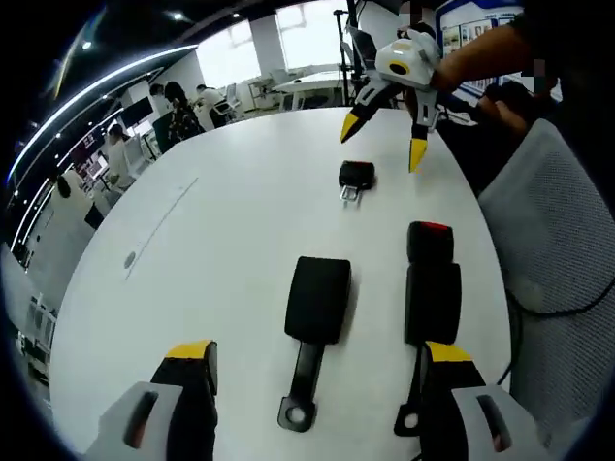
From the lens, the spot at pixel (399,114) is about 54.0 centimeters away.
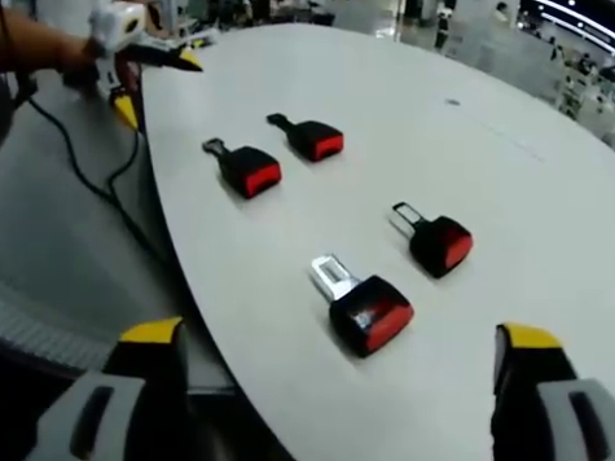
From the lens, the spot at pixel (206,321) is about 20.2 centimeters away.
